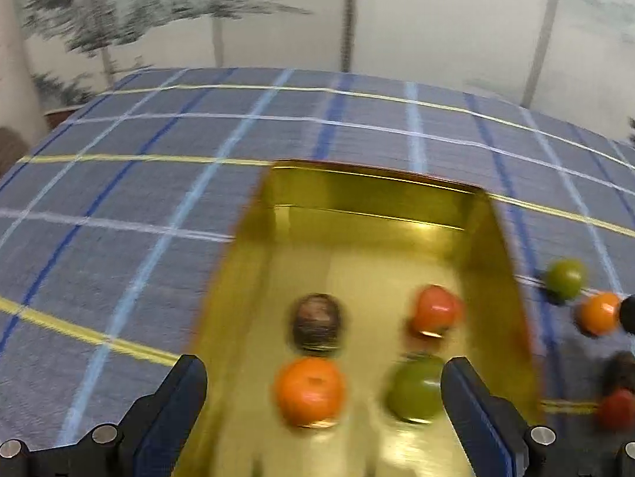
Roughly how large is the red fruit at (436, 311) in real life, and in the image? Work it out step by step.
Actual size ≈ 3.2 cm
Endpoints: (430, 338), (443, 287)
Size in the image = √((443 - 430)² + (338 - 287)²) = 53 px
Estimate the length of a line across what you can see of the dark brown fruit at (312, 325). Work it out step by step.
Actual size ≈ 3.2 cm
Endpoints: (289, 325), (343, 325)
Size in the image = 343 - 289 = 54 px
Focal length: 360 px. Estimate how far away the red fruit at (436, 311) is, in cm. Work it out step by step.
Depth = focal length · actual size / size in the image = 360 · 3.2 / 53 = 21.7 cm
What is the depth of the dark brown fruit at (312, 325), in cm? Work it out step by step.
Depth = focal length · actual size / size in the image = 360 · 3.2 / 54 = 21.3 cm
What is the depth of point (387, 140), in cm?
39.6
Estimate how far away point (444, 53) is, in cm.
75.5
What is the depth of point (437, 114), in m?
0.457
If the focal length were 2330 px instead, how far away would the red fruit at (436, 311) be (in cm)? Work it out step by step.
Depth = focal length · actual size / size in the image = 2330 · 3.2 / 53 = 140.7 cm
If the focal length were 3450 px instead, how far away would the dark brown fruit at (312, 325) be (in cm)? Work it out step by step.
Depth = focal length · actual size / size in the image = 3450 · 3.2 / 54 = 204.4 cm
